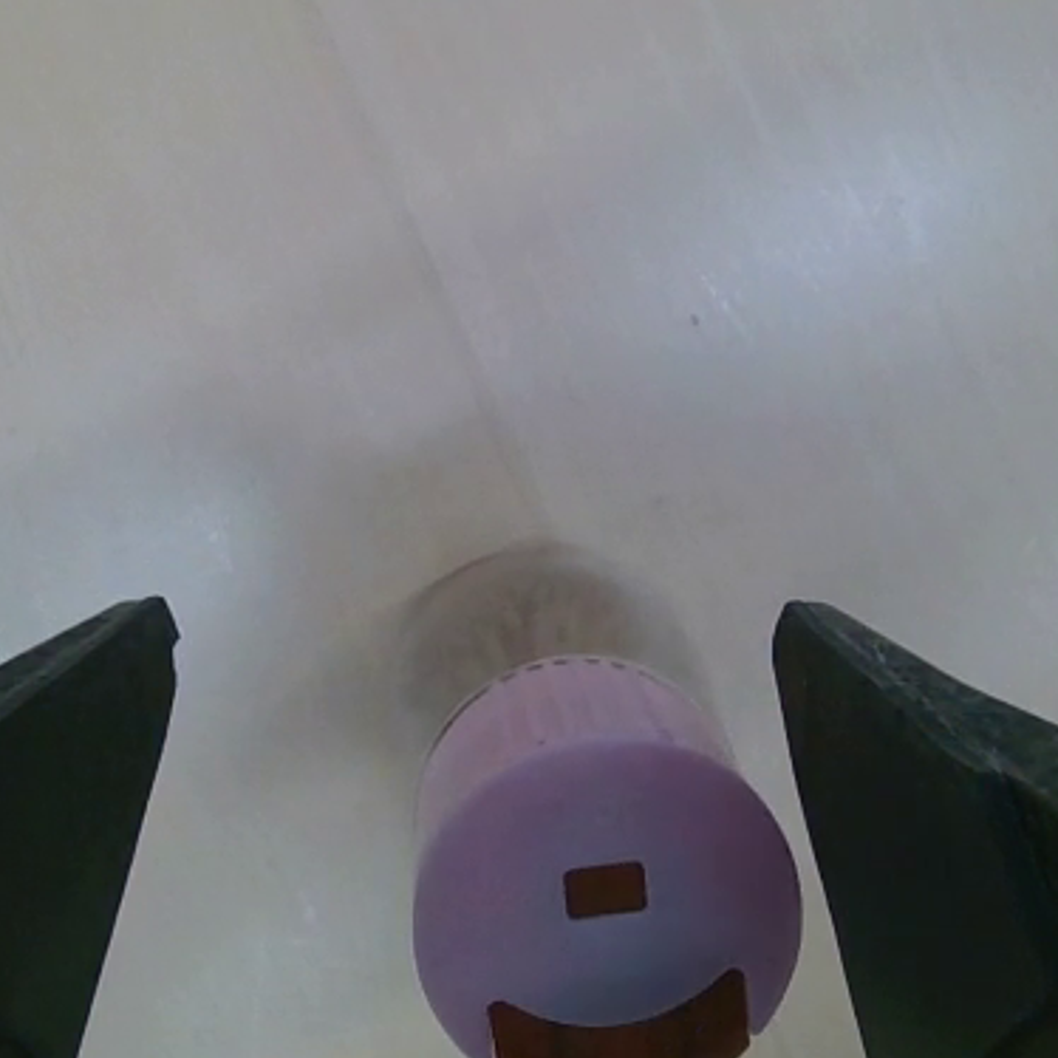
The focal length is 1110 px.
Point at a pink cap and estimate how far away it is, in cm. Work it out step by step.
Pixel: (609, 867)
Endpoints: (417, 884), (796, 884)
Apparent span = 796 - 417 = 379 px
Real span ≈ 4.3 cm
Depth = focal length × real span / apparent span = 1110 × 4.3 / 379 = 12.6 cm
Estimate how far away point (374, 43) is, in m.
0.217
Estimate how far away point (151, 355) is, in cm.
21.9
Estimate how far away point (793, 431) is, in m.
0.226
